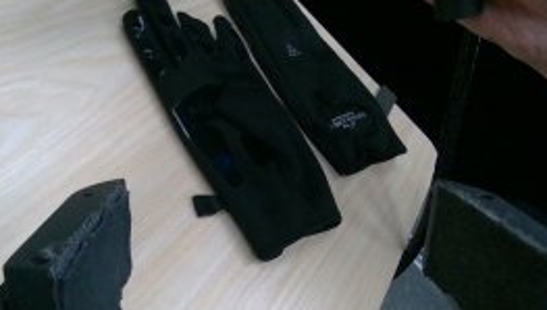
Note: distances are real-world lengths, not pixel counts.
(1) Straight-line distance, point x=525, y=219 to point x=267, y=283?
Solution: 7.9 inches
(2) Guess how far point x=525, y=219 is from the lens.
Solution: 3.3 inches
(3) How much distance separates the camera from point x=15, y=44?
Solution: 9.9 inches
(4) Estimate the camera's range to point x=115, y=73.
Solution: 11.2 inches
(5) Compute the norm of the vector from point x=15, y=44 to point x=154, y=73.
Solution: 3.3 inches
(6) quick check: point x=396, y=265 or point x=267, y=283 closer to cam?
Solution: point x=267, y=283
(7) point x=154, y=73 further than 30 inches from cam
Solution: no
(8) I'd like the distance from the camera to point x=196, y=221.
Solution: 10.3 inches
